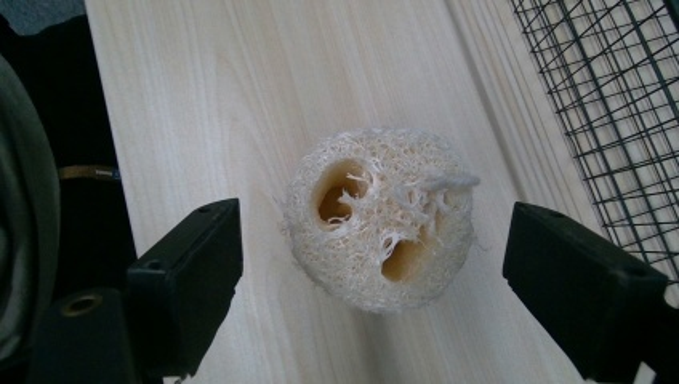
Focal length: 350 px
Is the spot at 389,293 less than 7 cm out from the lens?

no

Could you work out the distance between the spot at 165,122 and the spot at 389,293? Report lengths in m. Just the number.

0.159

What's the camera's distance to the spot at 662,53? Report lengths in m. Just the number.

0.202

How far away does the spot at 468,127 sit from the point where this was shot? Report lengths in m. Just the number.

0.196

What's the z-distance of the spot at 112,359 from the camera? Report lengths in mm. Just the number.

49

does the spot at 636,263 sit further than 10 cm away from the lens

no

